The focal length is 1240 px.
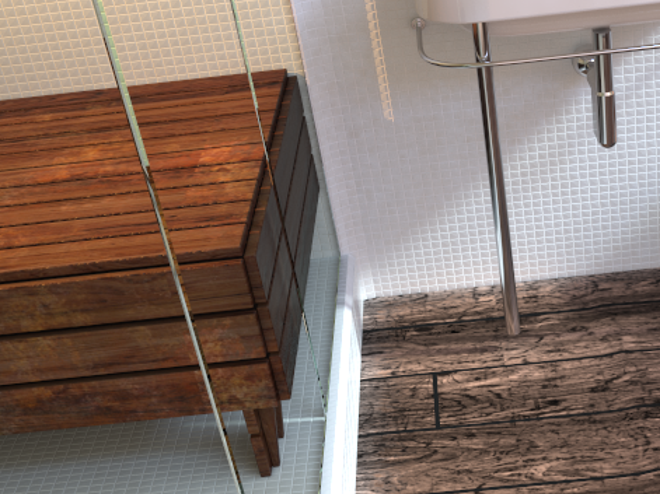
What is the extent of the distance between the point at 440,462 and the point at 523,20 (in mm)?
788

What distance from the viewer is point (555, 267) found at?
274cm

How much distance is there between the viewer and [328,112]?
2588 mm

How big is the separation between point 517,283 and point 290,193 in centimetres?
86

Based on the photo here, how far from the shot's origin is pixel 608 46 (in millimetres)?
2217

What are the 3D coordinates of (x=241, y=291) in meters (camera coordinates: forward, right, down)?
(1.50, -0.10, 0.05)

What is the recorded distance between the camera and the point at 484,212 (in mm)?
2681

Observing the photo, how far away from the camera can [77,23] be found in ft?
3.30

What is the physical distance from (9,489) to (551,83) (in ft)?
6.55

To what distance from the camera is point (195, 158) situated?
1.36 meters

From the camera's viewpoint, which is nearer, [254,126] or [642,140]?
[254,126]

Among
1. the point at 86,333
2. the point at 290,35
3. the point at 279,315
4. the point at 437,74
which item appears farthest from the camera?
the point at 437,74

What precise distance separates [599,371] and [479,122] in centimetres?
59

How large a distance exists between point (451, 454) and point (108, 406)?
1336 millimetres

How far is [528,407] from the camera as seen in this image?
2271mm

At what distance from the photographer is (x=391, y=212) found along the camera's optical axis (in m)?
2.69

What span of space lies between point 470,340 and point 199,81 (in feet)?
4.05

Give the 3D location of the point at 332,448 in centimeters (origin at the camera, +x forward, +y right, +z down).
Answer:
(201, 0, 33)

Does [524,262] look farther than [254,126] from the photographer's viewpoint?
Yes

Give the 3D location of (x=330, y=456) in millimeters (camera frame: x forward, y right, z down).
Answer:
(1992, -1, 339)

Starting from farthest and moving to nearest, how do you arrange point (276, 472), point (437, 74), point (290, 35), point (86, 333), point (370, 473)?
point (437, 74)
point (290, 35)
point (370, 473)
point (276, 472)
point (86, 333)

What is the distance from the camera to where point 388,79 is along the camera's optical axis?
2.56 metres
